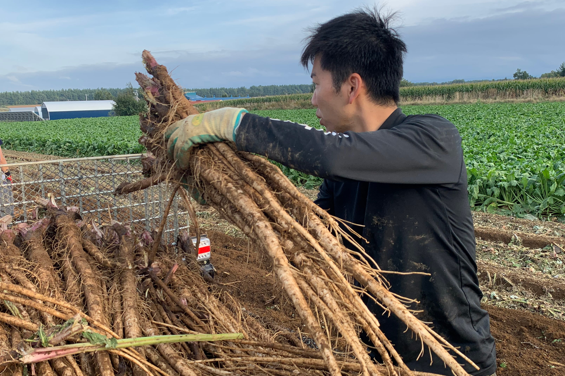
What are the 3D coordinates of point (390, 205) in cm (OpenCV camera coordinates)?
(44, 7, 170)

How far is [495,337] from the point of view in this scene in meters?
3.30

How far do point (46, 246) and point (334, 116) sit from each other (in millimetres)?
1900

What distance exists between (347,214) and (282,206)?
507 mm

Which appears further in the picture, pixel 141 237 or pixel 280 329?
pixel 141 237

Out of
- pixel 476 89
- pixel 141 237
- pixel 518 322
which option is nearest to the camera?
pixel 141 237

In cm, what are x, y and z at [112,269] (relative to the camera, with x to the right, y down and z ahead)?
(-99, 47, 246)

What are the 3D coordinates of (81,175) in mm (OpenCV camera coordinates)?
(-1399, -83, 2966)

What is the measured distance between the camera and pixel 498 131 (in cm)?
1359

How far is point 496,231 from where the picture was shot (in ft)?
18.4

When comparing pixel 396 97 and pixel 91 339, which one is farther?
pixel 396 97

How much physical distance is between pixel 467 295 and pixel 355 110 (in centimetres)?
92

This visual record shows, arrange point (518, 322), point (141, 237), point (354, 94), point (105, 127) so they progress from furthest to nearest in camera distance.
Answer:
1. point (105, 127)
2. point (518, 322)
3. point (141, 237)
4. point (354, 94)

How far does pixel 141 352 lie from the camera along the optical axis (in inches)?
68.7

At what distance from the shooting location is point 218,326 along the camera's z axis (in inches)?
86.8

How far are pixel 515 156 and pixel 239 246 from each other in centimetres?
645

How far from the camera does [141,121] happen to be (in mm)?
2104

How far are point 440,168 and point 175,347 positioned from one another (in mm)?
1380

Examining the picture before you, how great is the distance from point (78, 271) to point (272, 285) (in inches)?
92.1

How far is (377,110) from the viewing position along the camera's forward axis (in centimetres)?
184

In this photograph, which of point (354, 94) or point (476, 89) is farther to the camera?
point (476, 89)

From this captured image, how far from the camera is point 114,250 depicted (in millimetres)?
2695

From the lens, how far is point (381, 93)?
1.81 metres
